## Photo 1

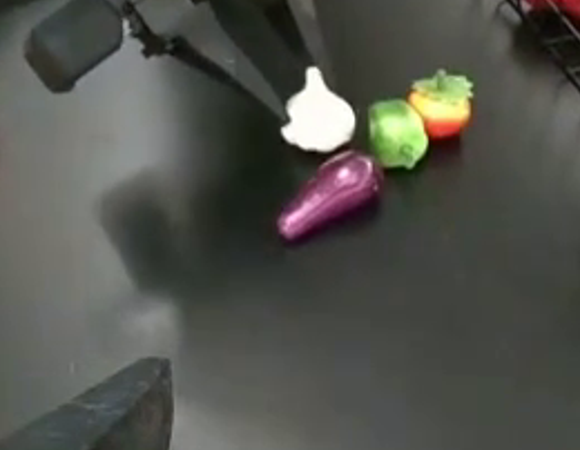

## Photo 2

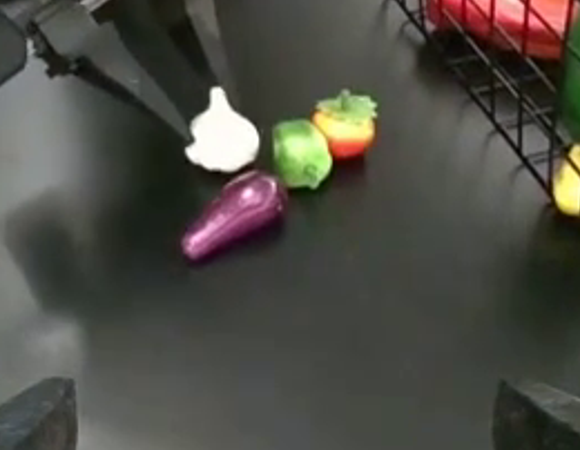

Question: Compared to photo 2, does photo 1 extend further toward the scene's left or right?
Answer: left

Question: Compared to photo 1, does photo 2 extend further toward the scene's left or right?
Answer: right

